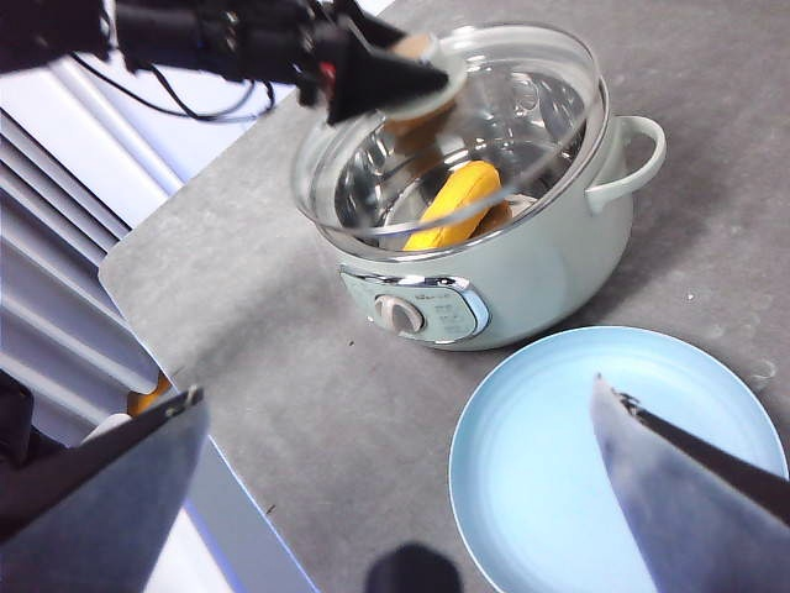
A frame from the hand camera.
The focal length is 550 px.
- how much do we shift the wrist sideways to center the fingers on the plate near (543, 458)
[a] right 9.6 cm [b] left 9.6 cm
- [a]
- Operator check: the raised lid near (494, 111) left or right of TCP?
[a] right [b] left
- [a]
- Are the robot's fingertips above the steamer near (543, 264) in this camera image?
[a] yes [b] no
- [b]
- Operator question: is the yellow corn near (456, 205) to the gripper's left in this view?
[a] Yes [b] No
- [b]
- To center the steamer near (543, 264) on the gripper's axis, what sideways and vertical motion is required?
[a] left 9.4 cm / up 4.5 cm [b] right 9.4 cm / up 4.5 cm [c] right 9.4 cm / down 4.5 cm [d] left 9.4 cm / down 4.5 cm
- [c]
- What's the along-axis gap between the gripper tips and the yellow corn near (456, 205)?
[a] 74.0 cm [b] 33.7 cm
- [b]
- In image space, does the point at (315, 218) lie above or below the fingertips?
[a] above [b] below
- [a]
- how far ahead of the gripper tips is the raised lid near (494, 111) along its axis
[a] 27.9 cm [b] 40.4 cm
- [b]
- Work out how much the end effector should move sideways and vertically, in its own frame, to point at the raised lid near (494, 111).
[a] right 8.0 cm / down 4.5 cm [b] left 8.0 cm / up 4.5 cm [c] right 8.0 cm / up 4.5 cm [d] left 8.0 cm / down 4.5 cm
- [c]
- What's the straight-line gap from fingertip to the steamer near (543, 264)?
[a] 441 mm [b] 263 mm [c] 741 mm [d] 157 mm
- [b]
